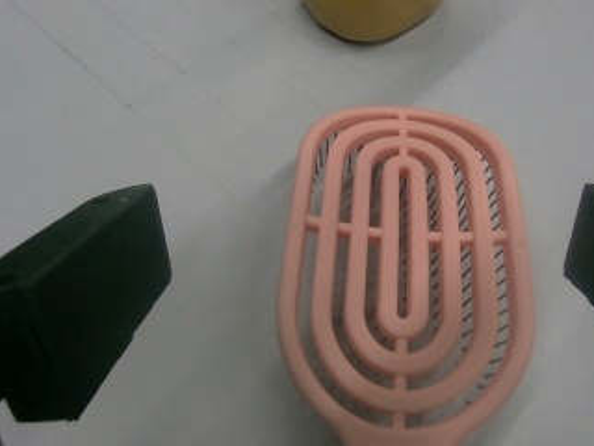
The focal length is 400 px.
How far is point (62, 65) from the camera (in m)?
0.194
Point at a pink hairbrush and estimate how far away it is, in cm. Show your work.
Location: (405, 296)
Edge pixels: (283, 276), (528, 276)
Apparent span = 528 − 283 = 245 px
Physical span ≈ 7.2 cm
Distance = focal length × physical span ÷ apparent span = 400 × 7.2 ÷ 245 = 11.8 cm
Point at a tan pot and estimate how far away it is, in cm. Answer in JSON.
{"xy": [364, 21], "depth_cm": 19.2}
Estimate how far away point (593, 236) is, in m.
0.084
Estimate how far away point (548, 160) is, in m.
0.182
